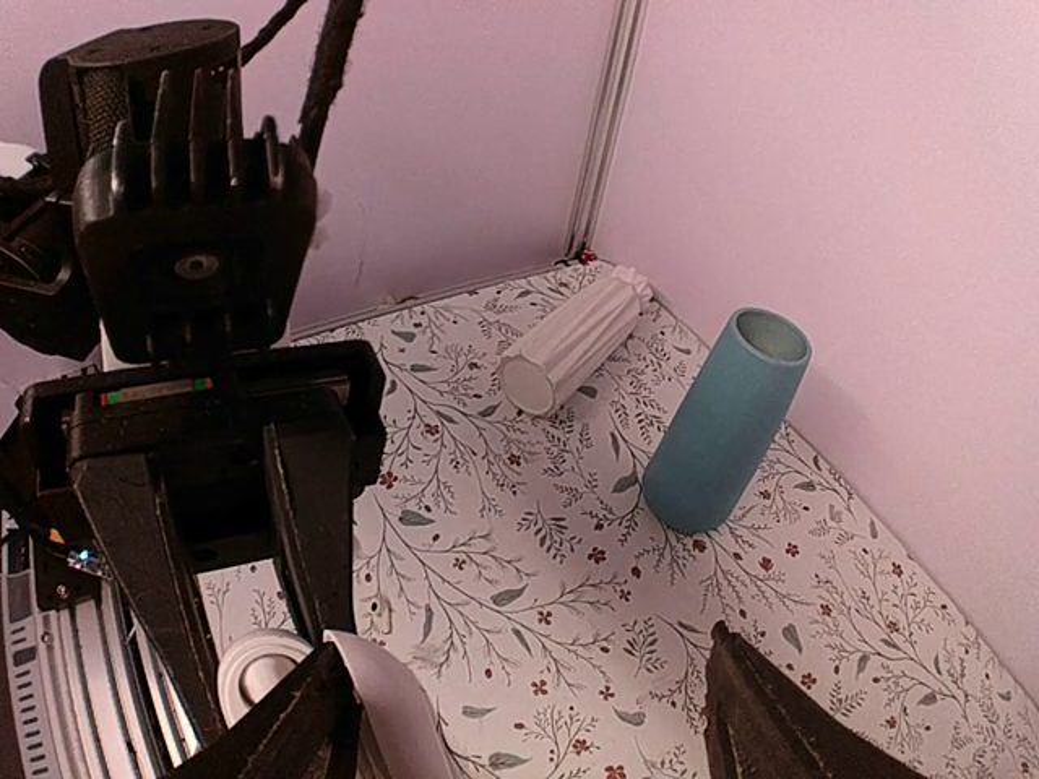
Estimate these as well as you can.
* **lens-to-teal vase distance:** 409 mm.
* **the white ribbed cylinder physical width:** 78 mm.
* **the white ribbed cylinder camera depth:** 571 mm.
